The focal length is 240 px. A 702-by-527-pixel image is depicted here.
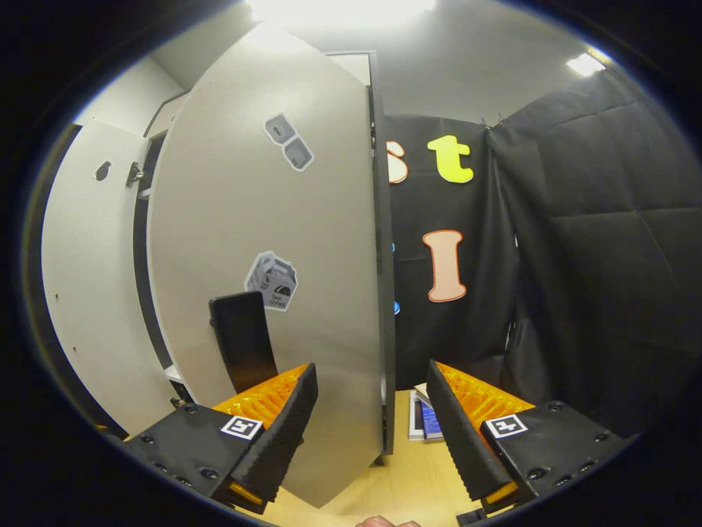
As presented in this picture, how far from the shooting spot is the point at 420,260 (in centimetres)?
82.0

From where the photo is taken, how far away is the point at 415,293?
81.0cm

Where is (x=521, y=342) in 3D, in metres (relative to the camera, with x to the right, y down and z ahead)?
(0.720, 0.382, 0.742)

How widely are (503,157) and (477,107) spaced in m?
0.502

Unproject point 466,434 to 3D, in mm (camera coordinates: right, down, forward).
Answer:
(42, 74, 56)

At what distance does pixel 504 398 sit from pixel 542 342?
0.922 m

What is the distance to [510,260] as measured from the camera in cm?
80.3

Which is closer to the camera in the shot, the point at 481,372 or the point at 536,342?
the point at 536,342

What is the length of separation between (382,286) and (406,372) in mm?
721

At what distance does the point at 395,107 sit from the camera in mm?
904

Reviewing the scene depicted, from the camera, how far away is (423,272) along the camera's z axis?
2.683 ft

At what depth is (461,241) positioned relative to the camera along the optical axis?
83.8cm

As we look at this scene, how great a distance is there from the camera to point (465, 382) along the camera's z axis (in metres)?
0.098

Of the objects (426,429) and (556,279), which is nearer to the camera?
(426,429)

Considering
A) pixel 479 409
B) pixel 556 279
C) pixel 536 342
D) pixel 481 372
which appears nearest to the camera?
pixel 479 409

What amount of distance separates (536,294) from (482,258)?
291 millimetres

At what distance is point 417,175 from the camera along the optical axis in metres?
0.854
